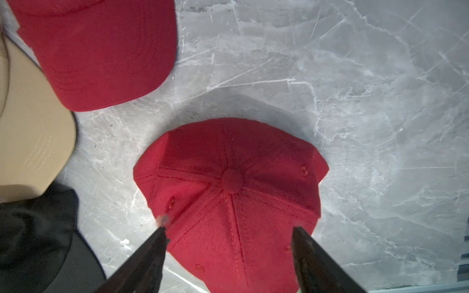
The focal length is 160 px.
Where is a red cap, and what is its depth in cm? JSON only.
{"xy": [232, 176], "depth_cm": 11.5}
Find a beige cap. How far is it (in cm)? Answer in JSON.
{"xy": [38, 131], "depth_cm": 19.2}
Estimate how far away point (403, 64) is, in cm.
17.9
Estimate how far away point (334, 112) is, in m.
0.192
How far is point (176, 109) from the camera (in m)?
0.196
